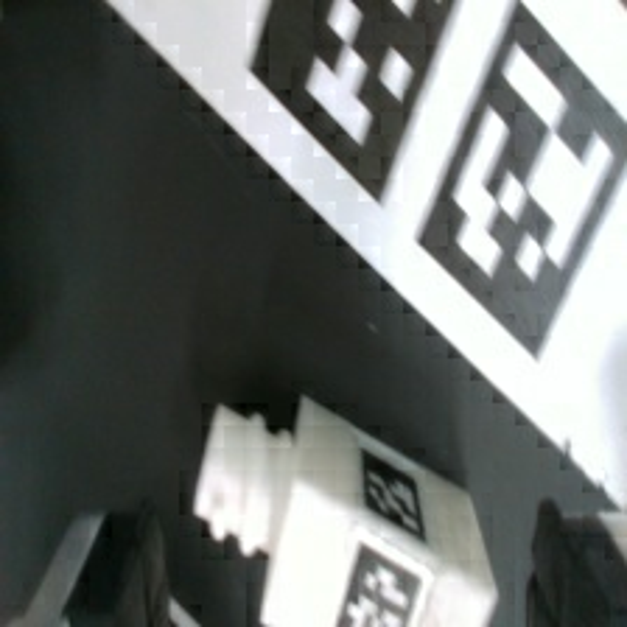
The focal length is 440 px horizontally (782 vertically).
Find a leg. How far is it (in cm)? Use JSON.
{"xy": [331, 527], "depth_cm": 12.8}
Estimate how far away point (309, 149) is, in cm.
13.7
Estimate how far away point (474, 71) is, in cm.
13.2
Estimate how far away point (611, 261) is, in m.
0.14
